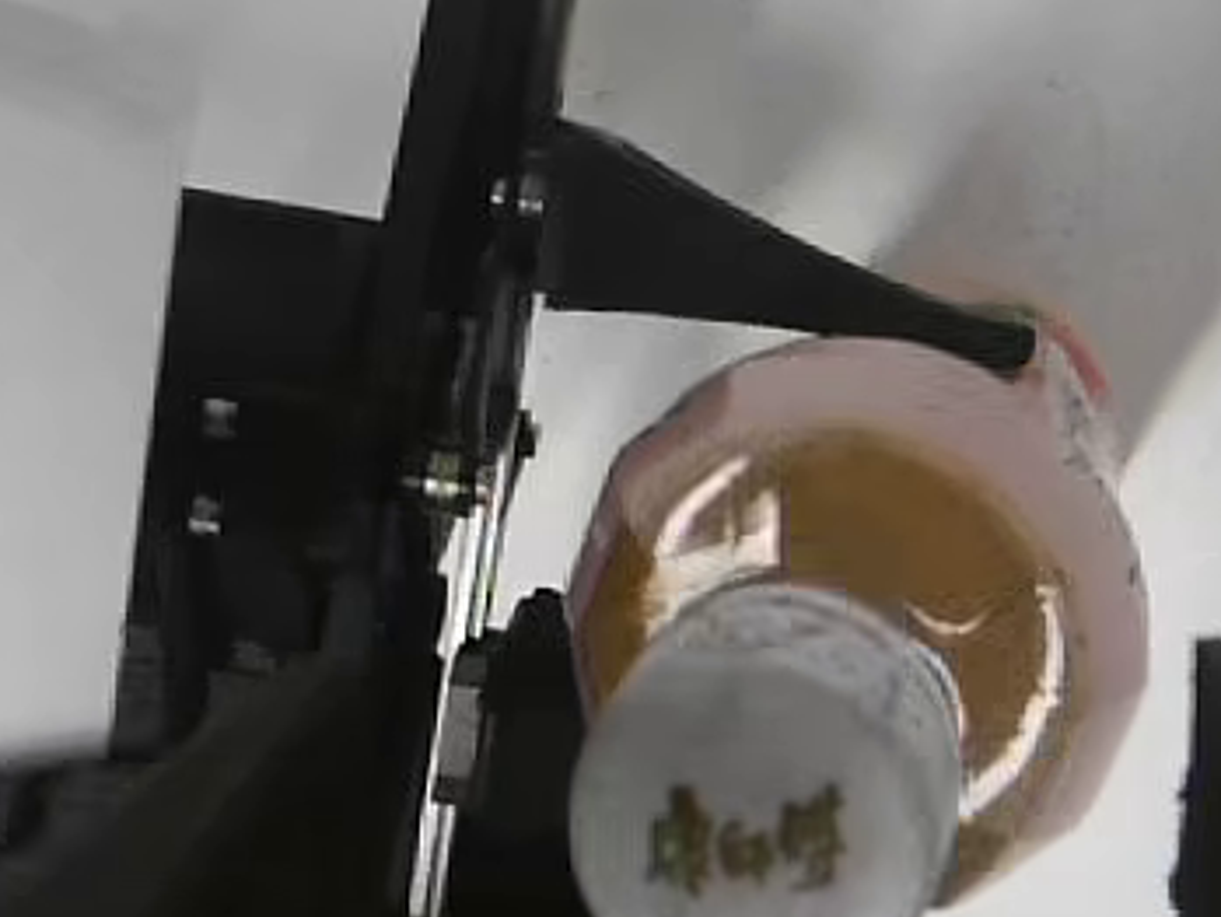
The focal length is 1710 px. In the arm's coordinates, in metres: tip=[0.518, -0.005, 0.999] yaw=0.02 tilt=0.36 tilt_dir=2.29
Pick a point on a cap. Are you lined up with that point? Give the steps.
Cap: at (760, 841)
Where the gripper would land: (799, 749)
Offset right in the image ≈ -0.003 m
Offset up in the image ≈ -0.007 m
Image right, in the arm's axes = (cos(yaw), sin(yaw)) = (cos(0.02), sin(0.02)) = (1.000, 0.020)
Image up, in the arm's axes = (-sin(yaw), cos(yaw)) = (-0.020, 1.000)
Move = offset right * image right + offset up * image up = -0.003 * (1.000, 0.020) + (-0.007) * (-0.020, 1.000) = (-0.003, -0.007) m
Target = tip + move = (0.518, -0.005) + (-0.003, -0.007) = (0.515, -0.012) m
Length of the move = sqrt((-0.003)^2 + (-0.007)^2) = 0.008 m
Lined up (within 0.02 m)? 0.008 < 0.02, so yes
